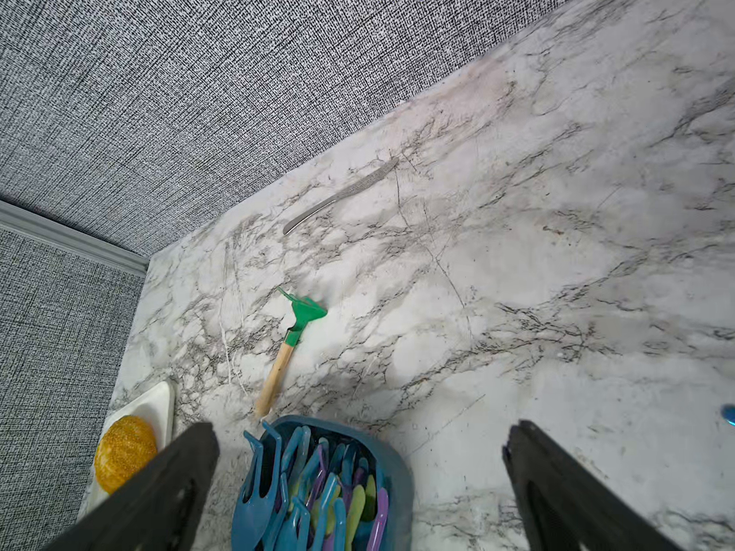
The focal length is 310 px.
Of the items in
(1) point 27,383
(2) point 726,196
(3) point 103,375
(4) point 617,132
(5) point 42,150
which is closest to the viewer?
(2) point 726,196

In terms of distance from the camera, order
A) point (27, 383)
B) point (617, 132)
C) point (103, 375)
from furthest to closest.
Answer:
point (103, 375), point (27, 383), point (617, 132)

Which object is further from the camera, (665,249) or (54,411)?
(54,411)

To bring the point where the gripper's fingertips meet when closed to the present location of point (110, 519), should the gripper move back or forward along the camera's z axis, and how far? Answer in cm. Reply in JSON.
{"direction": "back", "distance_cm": 3.7}

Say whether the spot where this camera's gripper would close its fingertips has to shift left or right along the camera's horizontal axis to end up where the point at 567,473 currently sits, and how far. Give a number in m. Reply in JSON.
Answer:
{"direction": "right", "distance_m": 0.048}

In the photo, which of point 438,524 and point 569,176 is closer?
point 438,524

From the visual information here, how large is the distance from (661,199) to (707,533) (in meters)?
0.23

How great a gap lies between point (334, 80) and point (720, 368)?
0.53 metres

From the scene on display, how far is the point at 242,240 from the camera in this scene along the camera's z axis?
0.61 m

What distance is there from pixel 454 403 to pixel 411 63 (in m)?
0.45

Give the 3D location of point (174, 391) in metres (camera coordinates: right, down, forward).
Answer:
(-0.351, 0.196, 0.557)

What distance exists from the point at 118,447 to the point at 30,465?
32.4 centimetres

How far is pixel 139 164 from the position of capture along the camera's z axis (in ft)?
2.00

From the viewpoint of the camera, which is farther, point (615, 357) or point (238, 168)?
point (238, 168)

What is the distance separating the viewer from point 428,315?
348mm

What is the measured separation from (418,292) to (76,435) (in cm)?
82.9

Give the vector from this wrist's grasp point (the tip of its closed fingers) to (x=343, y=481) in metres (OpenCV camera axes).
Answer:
(-0.021, 0.126, 0.187)

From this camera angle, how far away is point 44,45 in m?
0.43

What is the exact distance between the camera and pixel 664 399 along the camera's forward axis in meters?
0.23

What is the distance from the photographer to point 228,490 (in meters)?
0.41

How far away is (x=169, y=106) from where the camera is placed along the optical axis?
51.2cm

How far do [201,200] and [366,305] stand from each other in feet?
1.70

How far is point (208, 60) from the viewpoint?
1.496 feet

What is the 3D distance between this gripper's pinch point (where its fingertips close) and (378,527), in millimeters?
193

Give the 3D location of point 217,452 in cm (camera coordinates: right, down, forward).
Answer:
(-4.9, 5.3, 10.1)

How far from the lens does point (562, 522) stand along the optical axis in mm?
80

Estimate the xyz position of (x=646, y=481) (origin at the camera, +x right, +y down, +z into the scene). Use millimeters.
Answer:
(192, 132, 221)
